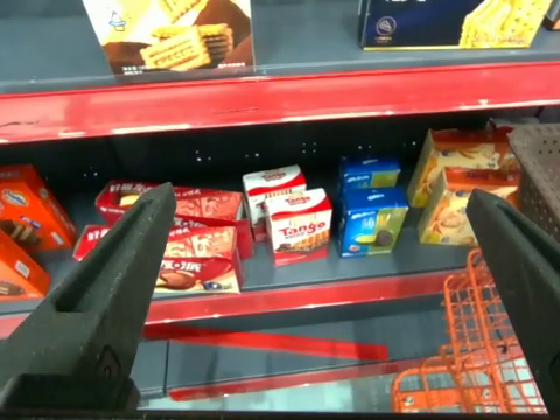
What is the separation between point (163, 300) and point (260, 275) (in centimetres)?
16.2

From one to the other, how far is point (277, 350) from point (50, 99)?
0.789 metres

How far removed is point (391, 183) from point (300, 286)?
9.03 inches

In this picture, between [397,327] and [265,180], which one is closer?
[265,180]

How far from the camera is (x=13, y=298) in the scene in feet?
2.086

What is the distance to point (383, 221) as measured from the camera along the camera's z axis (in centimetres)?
58.8

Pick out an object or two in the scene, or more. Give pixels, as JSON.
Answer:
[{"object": "orange cart", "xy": [474, 349]}]

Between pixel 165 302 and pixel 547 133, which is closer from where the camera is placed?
pixel 547 133

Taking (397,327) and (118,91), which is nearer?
(118,91)

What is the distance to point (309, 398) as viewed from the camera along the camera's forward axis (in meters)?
0.951

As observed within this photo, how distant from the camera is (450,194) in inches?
22.67

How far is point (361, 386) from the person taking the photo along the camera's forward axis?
958 mm

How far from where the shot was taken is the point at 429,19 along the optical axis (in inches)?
12.46

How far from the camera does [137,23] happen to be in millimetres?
274

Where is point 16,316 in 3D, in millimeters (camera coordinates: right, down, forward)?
(-417, 170, 628)

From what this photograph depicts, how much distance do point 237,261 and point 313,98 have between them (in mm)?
326

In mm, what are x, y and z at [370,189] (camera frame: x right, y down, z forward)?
(141, -31, 586)

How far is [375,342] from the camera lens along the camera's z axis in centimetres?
94.8
